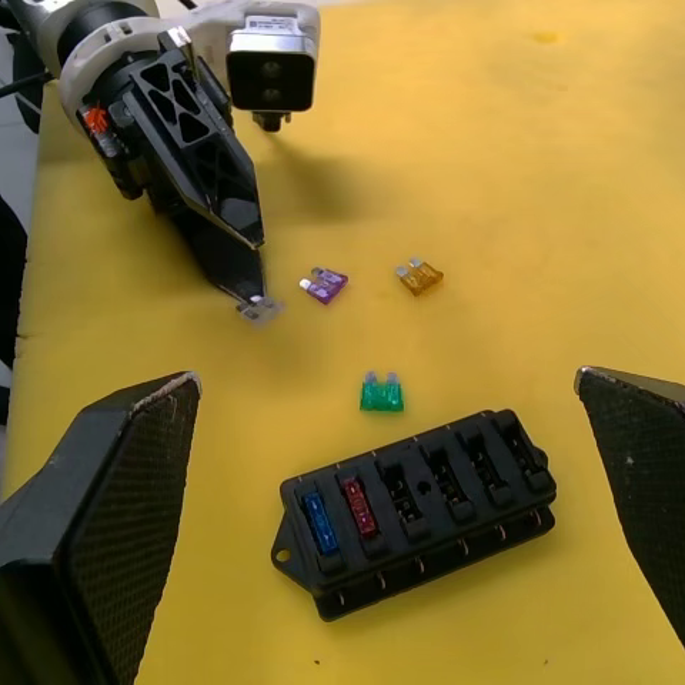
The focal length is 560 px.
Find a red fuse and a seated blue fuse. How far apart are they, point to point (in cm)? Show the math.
Red fuse: at (354, 491), depth ≈ 21.1 cm
Seated blue fuse: at (318, 521), depth ≈ 20.4 cm
Difference in the image plane ≈ 1.6 cm
Depth difference = 21.1 - 20.4 = 0.7 cm
Straight-line distance = sqrt(difference in the image plane^2 + depth difference^2) = sqrt(1.6^2 + 0.7^2) = 1.7 cm
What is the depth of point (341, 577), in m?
0.194
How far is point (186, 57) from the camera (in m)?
0.244
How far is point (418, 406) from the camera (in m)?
0.257
